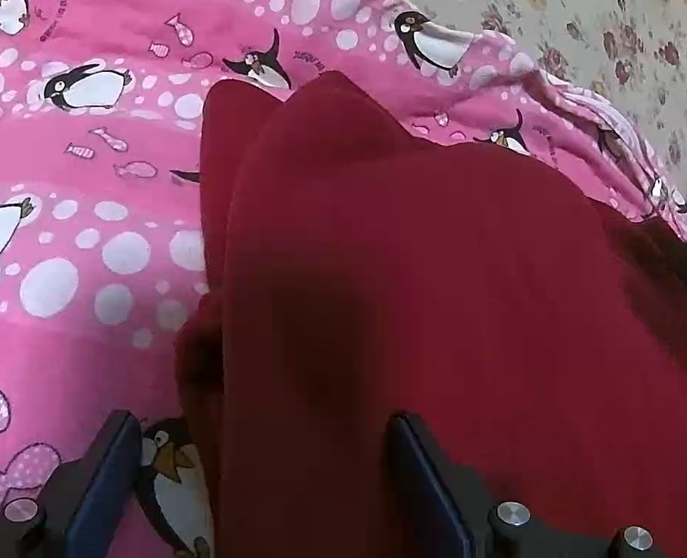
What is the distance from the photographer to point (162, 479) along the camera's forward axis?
10.4 cm

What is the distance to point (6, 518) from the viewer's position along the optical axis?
5.7 centimetres

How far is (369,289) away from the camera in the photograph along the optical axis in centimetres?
12.7

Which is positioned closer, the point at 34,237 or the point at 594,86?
the point at 34,237

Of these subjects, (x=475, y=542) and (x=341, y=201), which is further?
(x=341, y=201)

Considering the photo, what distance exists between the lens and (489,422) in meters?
0.120

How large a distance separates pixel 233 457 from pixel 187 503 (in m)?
0.024

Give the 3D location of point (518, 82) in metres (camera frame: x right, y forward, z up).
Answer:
(0.132, 0.302, 0.143)

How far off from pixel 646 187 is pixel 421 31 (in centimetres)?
25.9

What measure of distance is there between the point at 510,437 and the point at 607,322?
0.223ft

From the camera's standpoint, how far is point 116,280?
137 mm

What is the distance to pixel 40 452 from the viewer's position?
9.3 centimetres

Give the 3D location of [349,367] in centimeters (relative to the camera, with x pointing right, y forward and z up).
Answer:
(0.2, 11.4, -2.2)

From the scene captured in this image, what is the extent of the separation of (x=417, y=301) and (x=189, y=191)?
11.3cm

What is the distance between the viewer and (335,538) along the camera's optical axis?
0.091 metres

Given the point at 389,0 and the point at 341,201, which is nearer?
the point at 341,201

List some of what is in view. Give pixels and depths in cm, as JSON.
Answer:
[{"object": "dark red garment", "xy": [459, 345], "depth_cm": 12.9}]

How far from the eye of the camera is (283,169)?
14.3cm
